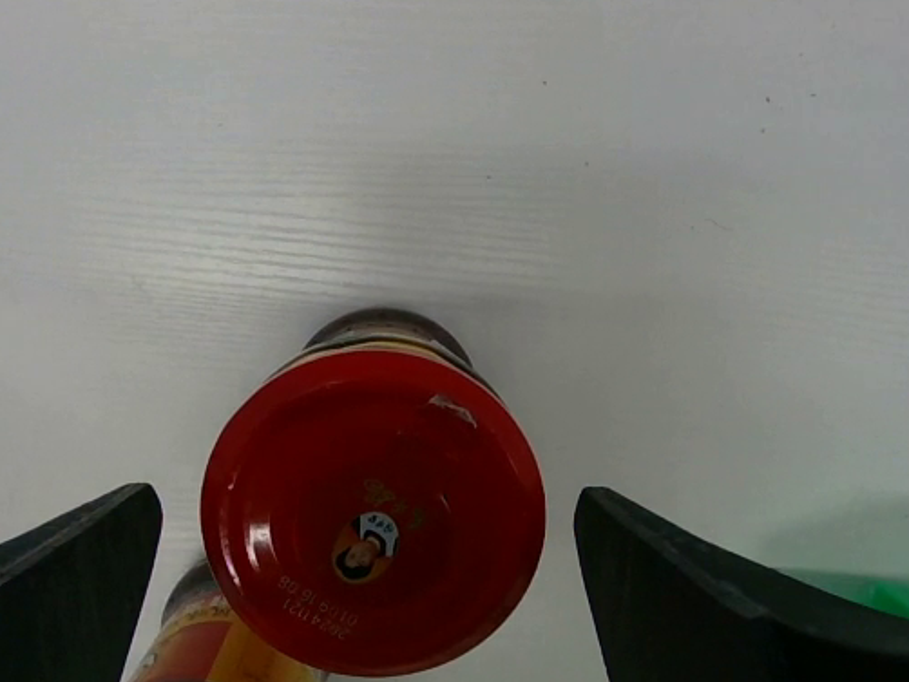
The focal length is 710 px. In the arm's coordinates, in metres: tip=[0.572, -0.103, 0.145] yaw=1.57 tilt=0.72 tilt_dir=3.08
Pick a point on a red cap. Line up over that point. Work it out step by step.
Red cap: at (373, 514)
Spot straight below the gripper: (367, 498)
Offset right in the image ≈ 0.001 m
Offset up in the image ≈ 0.003 m
Image right, in the arm's axes = (cos(yaw), sin(yaw)) = (cos(1.57), sin(1.57)) = (0.001, 1.000)
Image up, in the arm's axes = (-sin(yaw), cos(yaw)) = (-1.000, 0.001)
Move = offset right × image right + offset up × image up = 0.001 × (0.001, 1.000) + 0.003 × (-1.000, 0.001) = (-0.003, 0.001) m
New position = tip + move = (0.572, -0.103) + (-0.003, 0.001) = (0.569, -0.102) m
Distance to move = √((-0.003)² + 0.001²) = 0.003 m
Lined up before the move (within 0.02 m)? 0.003 < 0.02, so yes
